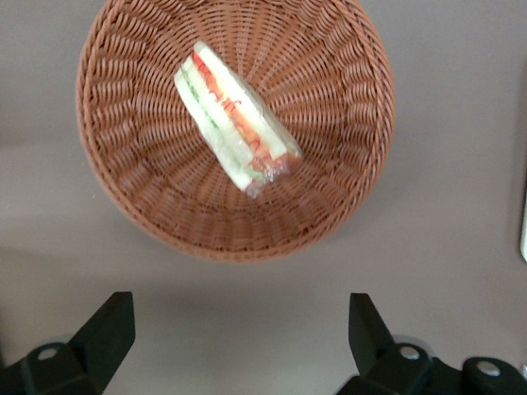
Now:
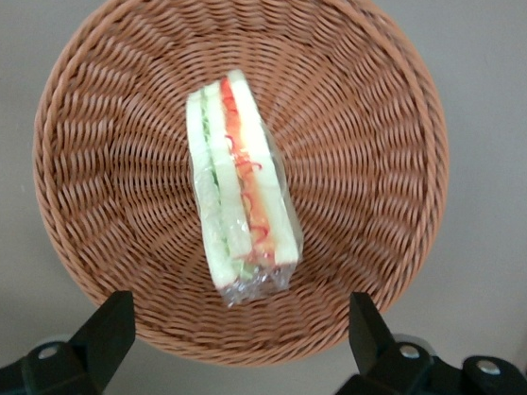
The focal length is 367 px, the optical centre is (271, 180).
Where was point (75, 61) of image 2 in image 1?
[87, 88]
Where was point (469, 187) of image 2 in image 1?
[418, 50]
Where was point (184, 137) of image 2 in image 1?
[184, 108]
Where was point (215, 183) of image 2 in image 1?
[215, 126]
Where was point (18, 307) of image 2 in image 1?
[130, 280]
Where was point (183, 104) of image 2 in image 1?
[173, 84]
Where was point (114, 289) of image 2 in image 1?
[185, 235]
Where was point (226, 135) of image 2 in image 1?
[209, 91]
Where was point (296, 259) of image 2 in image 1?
[285, 151]
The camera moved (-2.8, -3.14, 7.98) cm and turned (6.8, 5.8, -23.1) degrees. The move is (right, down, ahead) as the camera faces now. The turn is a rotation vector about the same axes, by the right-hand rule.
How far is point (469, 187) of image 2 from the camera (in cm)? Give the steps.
Same point in image 1: (418, 50)
Lens distortion: small
Without the rotation = (418, 50) rotated by (-6.8, -5.8, 23.1) degrees = (402, 156)
Shift in x = 402 - 469 = -67 px
Pixels from centre = 402 - 271 = 131 px
Depth = (focal length · move right - pixels from centre · move ahead) / shift = (367 · (-2.8) - 131 · 7.98) / (-67) = (-1027.6 - 1045.38) / (-67) = -2072.98 / (-67) = 30.9 cm
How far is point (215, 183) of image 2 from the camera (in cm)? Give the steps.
Same point in image 1: (215, 126)
Lens distortion: small
Without the rotation = (215, 126) rotated by (-6.8, -5.8, 23.1) degrees = (196, 143)
Shift in y = 143 - 183 = -40 px
Pixels from centre = 143 - 180 = -37 px
Depth = (focal length · move down - pixels from centre · move ahead) / shift = (367 · (-3.14) - (-37) · 7.98) / (-40) = (-1152.38 - (-295.26)) / (-40) = -857.12 / (-40) = 21.4 cm
